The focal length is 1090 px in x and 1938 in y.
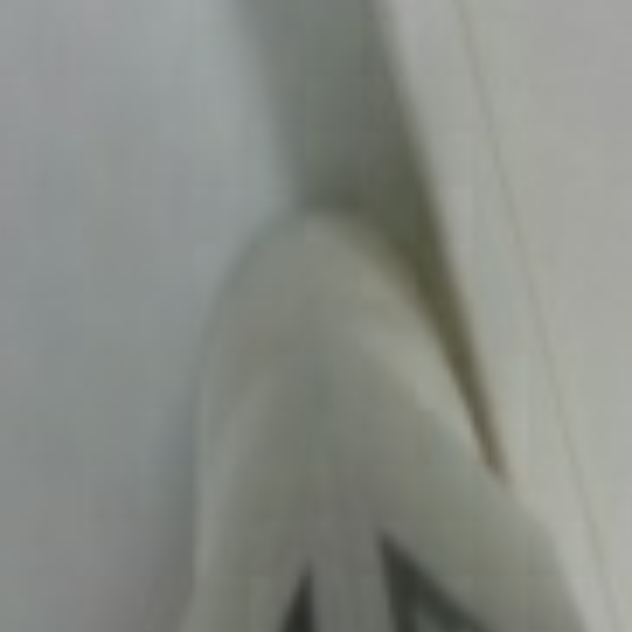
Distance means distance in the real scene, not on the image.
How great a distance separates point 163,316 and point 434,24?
0.046 meters

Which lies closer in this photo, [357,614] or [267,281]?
[357,614]

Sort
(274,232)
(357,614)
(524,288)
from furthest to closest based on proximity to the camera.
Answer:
(274,232) > (524,288) > (357,614)

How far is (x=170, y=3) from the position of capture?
13.6 centimetres

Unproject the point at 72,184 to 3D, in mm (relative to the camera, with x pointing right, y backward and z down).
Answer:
(-31, -138, -9)

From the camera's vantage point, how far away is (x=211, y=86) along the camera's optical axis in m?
0.138

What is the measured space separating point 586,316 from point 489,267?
0.45 inches

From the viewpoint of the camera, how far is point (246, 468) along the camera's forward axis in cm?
11.2

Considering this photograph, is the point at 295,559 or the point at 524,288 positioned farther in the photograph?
the point at 524,288

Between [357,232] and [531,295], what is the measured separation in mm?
26

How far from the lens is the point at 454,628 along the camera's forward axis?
8.7cm

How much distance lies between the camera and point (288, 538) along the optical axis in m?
0.096

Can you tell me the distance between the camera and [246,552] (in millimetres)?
102

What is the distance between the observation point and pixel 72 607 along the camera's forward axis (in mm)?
147

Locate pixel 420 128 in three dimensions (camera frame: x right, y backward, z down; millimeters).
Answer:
(11, -116, -11)

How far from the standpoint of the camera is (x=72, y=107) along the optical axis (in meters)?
0.137

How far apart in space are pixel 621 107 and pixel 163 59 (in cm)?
5.6

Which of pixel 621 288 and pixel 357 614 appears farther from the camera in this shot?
pixel 621 288

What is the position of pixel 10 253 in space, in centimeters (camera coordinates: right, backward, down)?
(-3.9, -13.9, -0.4)

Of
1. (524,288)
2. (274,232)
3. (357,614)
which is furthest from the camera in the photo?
(274,232)

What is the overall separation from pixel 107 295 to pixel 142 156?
0.037ft

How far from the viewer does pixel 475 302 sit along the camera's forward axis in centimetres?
11.9

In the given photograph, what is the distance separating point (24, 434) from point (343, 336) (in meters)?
0.050
